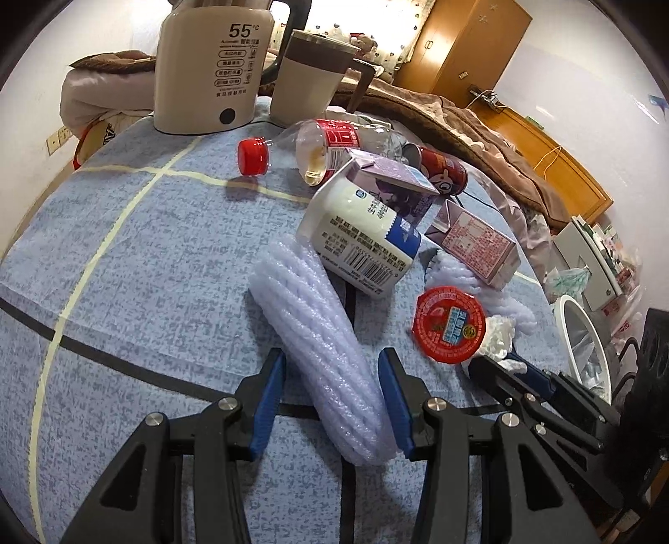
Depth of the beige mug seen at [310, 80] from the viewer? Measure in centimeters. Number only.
22.8
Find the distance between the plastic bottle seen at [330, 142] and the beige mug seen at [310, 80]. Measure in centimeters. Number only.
14.7
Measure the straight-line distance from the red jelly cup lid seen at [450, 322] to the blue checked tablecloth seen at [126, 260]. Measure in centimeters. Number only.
19.6
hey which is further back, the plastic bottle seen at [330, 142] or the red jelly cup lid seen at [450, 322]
plastic bottle
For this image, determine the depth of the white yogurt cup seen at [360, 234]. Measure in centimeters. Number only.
12.4
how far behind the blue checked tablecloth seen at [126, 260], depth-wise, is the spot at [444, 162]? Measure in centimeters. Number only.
13.8
